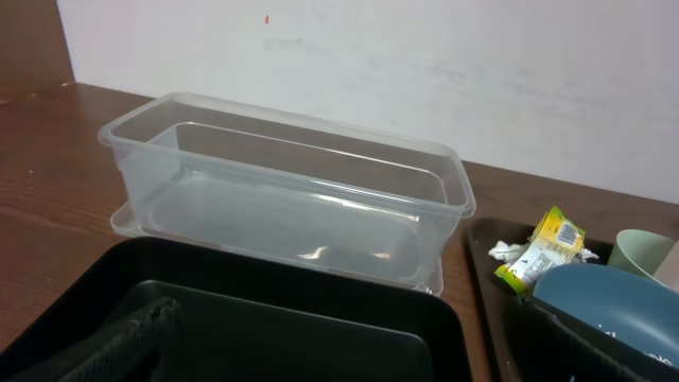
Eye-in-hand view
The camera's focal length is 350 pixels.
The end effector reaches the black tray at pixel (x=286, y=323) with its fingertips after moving 44 millimeters to the left, 145 millimeters down and 131 millimeters forward.
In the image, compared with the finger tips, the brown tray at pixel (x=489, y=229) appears higher.
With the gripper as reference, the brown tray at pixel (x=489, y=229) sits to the right.
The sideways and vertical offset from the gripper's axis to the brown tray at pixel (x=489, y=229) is 185 millimeters to the right and 161 millimeters down.
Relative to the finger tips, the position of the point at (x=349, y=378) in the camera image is lower.
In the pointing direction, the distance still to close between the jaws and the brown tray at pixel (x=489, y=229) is 297 millimeters.
